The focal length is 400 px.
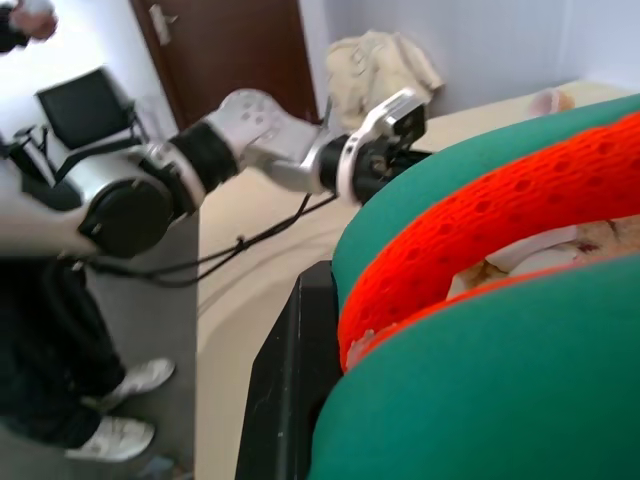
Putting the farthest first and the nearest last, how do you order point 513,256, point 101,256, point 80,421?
point 80,421 > point 101,256 > point 513,256

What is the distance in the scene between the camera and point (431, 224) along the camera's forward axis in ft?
0.205

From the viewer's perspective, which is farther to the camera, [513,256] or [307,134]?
[307,134]

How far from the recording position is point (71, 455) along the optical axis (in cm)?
99.6

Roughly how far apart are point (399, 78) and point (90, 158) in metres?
1.171

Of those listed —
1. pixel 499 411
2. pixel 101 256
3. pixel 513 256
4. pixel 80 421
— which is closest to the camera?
pixel 499 411

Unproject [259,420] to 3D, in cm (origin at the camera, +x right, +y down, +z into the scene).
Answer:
(-0.9, 3.1, 6.7)

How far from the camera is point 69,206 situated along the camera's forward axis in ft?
0.874

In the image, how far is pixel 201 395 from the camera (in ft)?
1.010

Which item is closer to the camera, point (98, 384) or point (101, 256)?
point (101, 256)

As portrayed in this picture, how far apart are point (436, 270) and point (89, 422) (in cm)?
112.9

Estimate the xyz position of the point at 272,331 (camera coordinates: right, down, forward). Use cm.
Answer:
(-0.8, 1.8, 7.6)

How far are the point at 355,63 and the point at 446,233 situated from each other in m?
1.416

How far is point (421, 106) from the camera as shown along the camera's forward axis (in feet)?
1.110

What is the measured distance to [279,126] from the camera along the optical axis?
35.0 cm

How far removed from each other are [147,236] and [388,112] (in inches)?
8.66

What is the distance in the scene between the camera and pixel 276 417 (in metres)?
0.063

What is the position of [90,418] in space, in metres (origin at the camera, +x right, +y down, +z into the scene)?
(-0.541, 0.434, 0.941)

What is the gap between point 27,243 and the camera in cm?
25.7

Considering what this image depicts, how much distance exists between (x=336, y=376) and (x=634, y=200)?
0.179 ft

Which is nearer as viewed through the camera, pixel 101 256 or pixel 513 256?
pixel 513 256

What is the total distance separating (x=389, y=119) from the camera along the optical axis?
0.326 m
